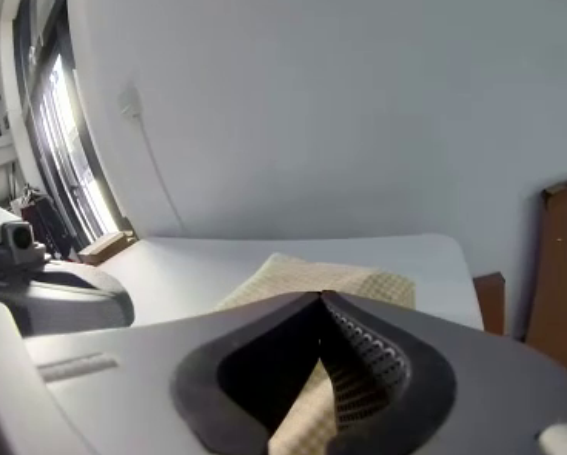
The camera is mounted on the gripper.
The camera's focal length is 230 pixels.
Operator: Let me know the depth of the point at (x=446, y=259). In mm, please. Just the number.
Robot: 266
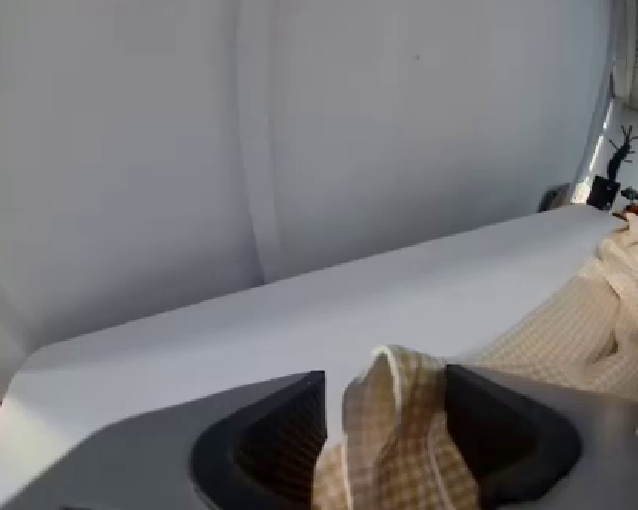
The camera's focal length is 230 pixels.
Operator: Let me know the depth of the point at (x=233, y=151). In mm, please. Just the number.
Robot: 186
